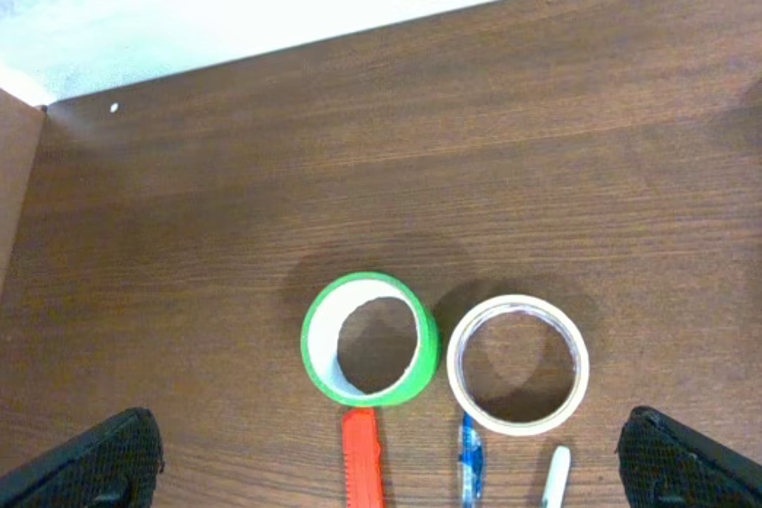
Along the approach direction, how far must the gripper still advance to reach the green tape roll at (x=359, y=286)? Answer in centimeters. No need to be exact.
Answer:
around 23 cm
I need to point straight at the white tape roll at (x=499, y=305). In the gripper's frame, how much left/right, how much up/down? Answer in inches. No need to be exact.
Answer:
right: 3 in; down: 4 in
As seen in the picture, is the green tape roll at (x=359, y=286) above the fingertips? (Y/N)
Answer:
Y
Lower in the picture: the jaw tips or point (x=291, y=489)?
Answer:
point (x=291, y=489)
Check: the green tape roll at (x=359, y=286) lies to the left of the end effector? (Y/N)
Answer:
Y
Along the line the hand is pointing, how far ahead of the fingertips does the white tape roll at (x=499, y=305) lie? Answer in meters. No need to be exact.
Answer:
around 0.21 m
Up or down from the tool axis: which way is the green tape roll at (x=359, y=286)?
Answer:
down
